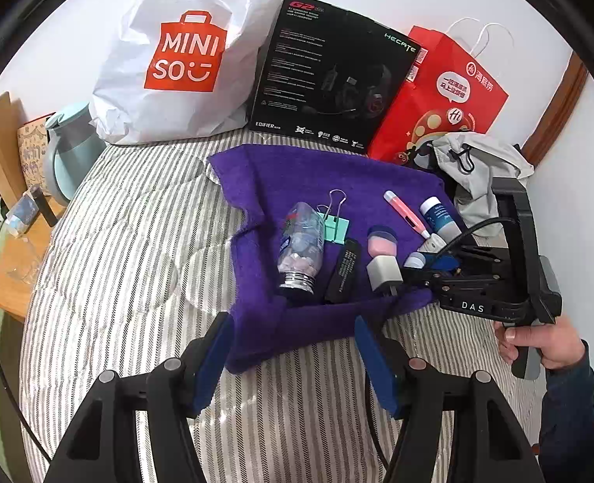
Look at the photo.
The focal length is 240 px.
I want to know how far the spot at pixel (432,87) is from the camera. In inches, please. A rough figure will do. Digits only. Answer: 11
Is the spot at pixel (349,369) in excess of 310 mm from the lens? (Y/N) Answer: N.
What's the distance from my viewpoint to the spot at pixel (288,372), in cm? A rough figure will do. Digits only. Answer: 17
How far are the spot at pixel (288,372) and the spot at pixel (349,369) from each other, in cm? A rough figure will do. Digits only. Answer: 5
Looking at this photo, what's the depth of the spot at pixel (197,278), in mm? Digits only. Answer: 195
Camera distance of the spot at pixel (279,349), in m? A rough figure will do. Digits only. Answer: 0.17
